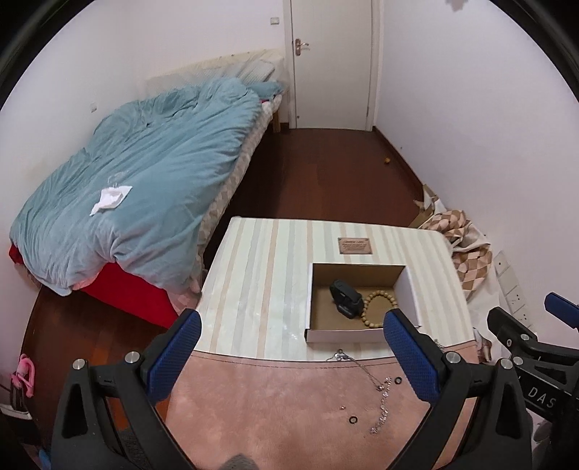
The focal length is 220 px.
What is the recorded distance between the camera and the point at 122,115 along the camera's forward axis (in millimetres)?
1197

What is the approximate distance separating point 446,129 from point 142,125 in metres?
2.08

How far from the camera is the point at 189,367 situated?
0.32 meters

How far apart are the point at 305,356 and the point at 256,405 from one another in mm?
118

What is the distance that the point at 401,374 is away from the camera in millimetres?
296

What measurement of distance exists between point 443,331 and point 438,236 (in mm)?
272

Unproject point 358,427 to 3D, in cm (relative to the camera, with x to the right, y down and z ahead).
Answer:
(10.3, 28.1, 24.5)

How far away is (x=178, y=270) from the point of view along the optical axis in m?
0.43

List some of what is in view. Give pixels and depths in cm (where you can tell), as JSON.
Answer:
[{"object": "thin silver necklace", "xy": [380, 387]}, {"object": "blue duvet", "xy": [145, 188], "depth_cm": 41.9}, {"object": "open cardboard box", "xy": [313, 299]}, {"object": "wooden bead bracelet", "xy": [375, 311]}, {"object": "black watch", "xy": [346, 299], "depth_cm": 35.9}]

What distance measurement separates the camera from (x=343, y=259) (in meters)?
0.47

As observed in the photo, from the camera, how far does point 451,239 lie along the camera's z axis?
746 mm

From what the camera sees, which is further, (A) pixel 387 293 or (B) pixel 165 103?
(B) pixel 165 103

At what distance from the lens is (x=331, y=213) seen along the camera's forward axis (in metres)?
1.25

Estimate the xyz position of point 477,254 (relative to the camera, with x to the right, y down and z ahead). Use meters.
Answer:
(0.756, 0.038, 0.663)

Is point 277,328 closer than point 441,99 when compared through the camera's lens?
Yes

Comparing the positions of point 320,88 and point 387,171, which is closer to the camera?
point 387,171

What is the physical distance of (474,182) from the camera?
2.513 feet

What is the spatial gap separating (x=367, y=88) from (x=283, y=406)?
255.9 cm
